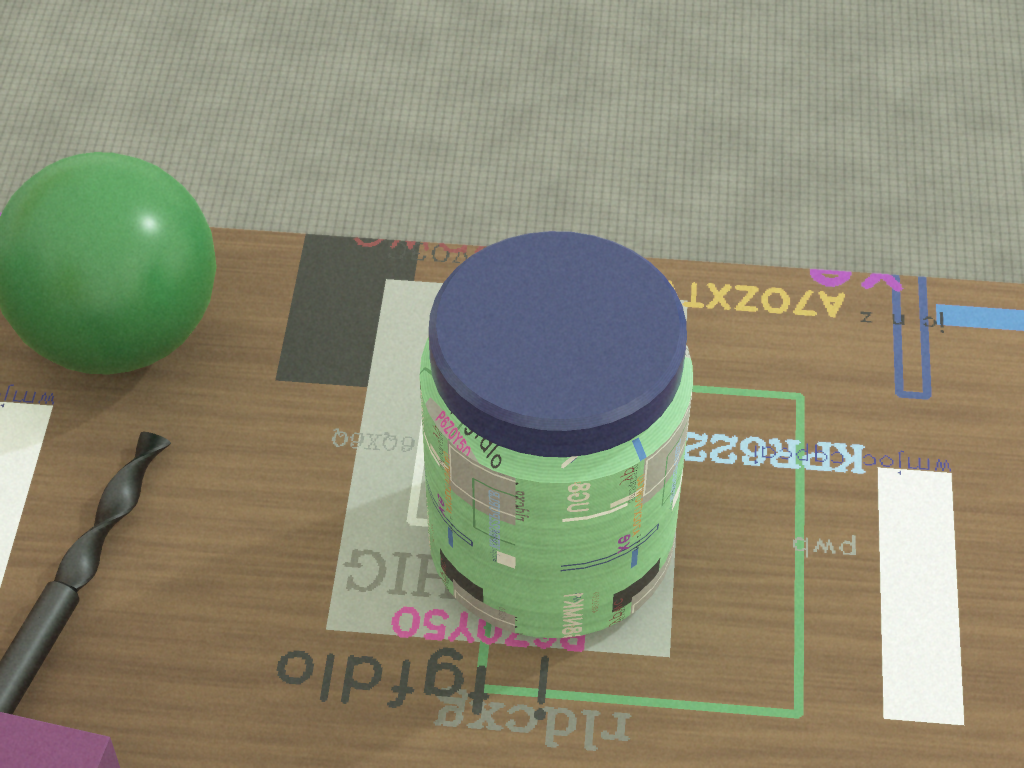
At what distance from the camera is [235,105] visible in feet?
6.672

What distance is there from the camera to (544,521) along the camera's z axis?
1.689 feet

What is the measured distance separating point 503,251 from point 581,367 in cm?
4.3

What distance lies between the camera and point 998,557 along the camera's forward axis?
1.916ft

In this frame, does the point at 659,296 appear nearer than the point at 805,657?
Yes

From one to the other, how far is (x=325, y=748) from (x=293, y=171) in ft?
4.833

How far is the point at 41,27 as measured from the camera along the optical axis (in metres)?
2.104

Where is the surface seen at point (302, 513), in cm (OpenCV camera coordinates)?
(-6.2, 3.8, 59.3)

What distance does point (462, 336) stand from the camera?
0.504 metres

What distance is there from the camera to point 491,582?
1.790 ft

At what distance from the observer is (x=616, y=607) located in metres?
0.556

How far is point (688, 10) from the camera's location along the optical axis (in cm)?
212.2

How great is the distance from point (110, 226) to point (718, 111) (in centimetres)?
150.5

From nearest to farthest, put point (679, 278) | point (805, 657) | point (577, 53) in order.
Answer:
1. point (805, 657)
2. point (679, 278)
3. point (577, 53)

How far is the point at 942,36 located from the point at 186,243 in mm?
1634

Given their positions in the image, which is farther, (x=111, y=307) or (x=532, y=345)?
(x=111, y=307)

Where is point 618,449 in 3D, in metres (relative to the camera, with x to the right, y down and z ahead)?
(0.027, 0.016, 0.503)
